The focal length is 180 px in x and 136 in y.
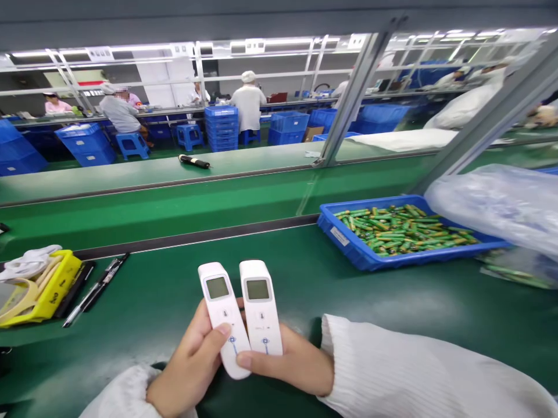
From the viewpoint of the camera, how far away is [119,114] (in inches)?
79.42

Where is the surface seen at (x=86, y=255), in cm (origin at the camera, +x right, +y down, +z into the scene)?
(-40.6, 13.5, 28.5)

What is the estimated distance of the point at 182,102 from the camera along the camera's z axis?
10.536ft

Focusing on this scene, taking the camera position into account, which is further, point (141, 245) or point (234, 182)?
point (234, 182)

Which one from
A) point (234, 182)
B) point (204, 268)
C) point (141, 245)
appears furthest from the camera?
point (234, 182)

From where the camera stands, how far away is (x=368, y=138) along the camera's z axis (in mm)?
1199

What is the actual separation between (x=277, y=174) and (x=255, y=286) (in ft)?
2.190

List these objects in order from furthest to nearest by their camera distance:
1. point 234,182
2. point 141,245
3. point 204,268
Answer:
1. point 234,182
2. point 141,245
3. point 204,268

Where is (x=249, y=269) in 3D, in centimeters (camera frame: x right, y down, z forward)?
(-3.7, 10.1, 22.7)

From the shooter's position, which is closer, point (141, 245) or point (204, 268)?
point (204, 268)

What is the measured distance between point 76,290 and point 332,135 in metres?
0.898

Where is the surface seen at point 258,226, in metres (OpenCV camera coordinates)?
(-0.052, 0.057, 0.451)

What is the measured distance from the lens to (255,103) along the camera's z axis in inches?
111.94

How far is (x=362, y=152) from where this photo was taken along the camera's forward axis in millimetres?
1182

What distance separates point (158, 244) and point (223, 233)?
15.1cm

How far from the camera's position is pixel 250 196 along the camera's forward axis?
61.9cm

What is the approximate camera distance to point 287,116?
115.95 inches

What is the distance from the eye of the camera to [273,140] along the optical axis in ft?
11.067

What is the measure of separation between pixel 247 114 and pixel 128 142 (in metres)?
1.977

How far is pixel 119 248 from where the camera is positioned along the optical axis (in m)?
0.312

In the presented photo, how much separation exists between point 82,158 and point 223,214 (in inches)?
126.07

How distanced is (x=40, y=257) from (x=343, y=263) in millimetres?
567
